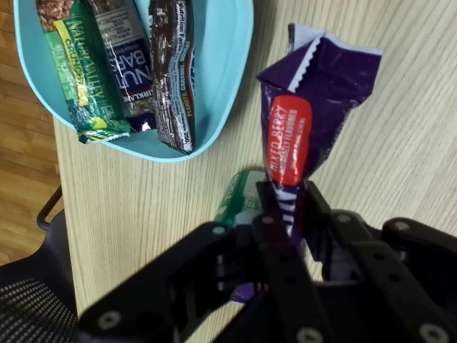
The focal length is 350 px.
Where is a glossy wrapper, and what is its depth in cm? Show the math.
Location: (172, 24)
Edges: (152, 77), (193, 75)
Apparent span = √((193 - 152)² + (77 - 75)²) = 41 px
Physical span ≈ 3.1 cm
Depth = focal length × physical span / apparent span = 350 × 3.1 / 41 = 26.5 cm
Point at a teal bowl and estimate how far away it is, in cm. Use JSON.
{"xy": [223, 15], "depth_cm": 26.8}
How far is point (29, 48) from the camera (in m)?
0.297
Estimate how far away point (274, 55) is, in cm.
27.5
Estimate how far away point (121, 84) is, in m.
0.285
